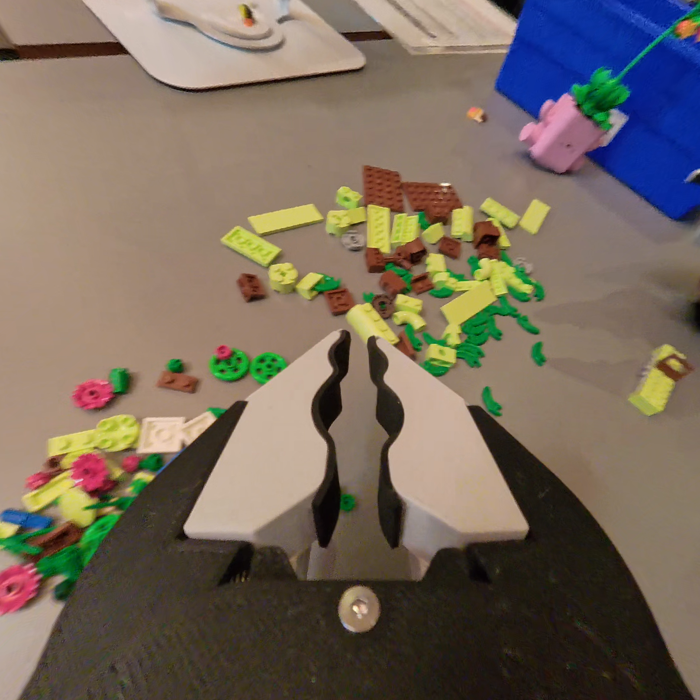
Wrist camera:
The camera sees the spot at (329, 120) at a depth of 0.331 metres.
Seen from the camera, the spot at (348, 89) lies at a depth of 0.366 metres.
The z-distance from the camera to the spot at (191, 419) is 0.169 metres.
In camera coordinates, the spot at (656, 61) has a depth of 0.325 metres.
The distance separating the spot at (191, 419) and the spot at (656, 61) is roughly 0.489 metres.
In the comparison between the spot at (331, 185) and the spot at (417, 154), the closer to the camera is the spot at (331, 185).
